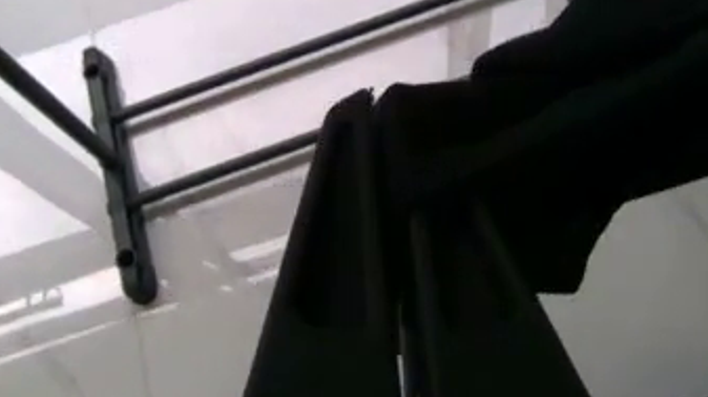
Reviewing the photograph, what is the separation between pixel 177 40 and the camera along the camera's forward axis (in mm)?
1015

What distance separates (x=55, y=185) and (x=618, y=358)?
2.484ft

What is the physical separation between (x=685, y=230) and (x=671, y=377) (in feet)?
0.577

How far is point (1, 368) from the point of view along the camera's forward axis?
33.67 inches

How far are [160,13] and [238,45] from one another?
147 millimetres

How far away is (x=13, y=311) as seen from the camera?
881mm

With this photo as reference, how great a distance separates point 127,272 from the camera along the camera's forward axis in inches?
33.43

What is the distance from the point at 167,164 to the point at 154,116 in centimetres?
8.0

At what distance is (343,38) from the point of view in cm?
97.2

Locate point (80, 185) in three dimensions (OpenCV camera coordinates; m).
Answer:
(-0.383, -0.018, 0.941)

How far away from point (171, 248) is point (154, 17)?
381mm

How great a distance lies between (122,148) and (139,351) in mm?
280

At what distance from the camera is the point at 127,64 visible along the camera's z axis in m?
1.009

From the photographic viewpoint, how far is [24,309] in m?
0.881

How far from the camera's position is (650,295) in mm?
830

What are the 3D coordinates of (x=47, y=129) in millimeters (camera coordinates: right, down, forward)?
(-451, -102, 976)

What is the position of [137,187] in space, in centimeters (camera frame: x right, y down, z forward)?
(-30.0, -1.5, 93.4)

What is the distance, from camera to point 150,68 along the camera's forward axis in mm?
1002
